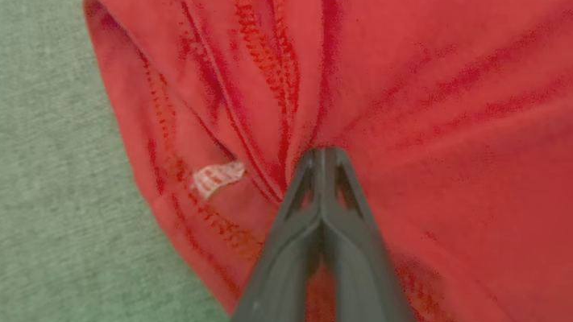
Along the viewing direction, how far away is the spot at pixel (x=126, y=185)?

4.2 in

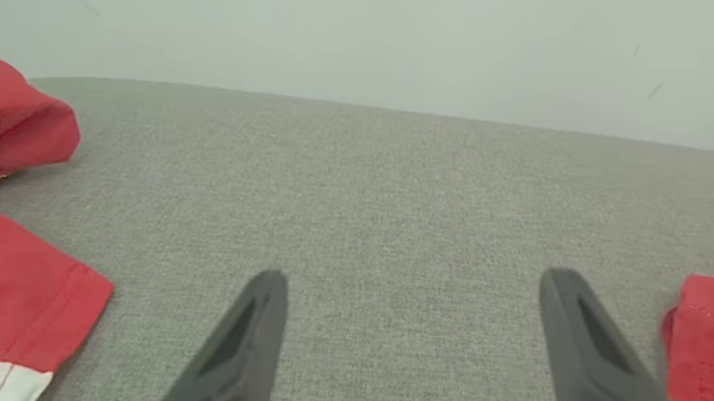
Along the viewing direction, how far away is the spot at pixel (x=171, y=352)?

9.5 in

